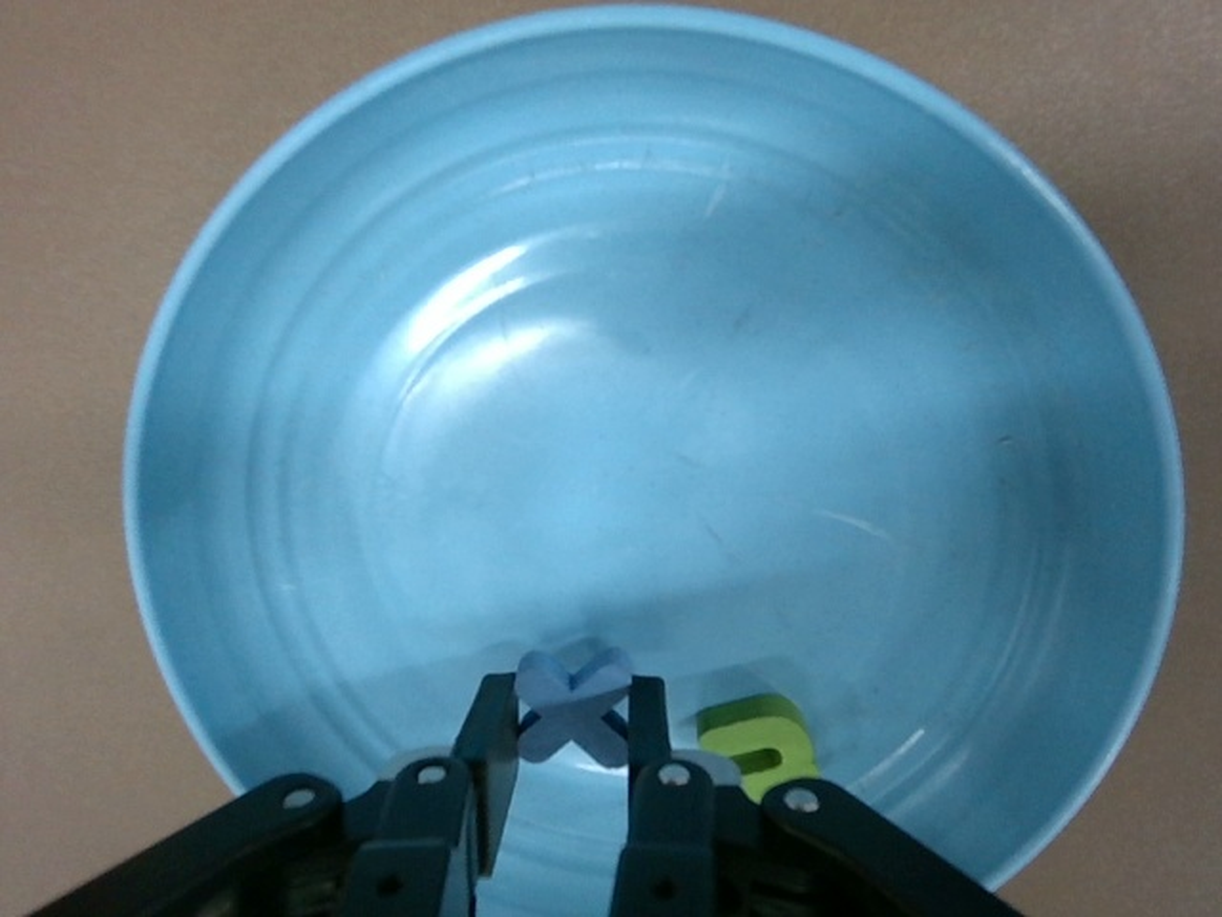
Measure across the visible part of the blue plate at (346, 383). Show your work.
Actual span: about 18.8 cm
Edge pixels: (144, 357), (1182, 493)
Span in pixels = sqrt((1182 - 144)^2 + (493 - 357)^2) = 1047 px
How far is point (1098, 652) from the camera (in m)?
0.14
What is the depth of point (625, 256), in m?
0.14
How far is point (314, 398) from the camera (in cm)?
15.7
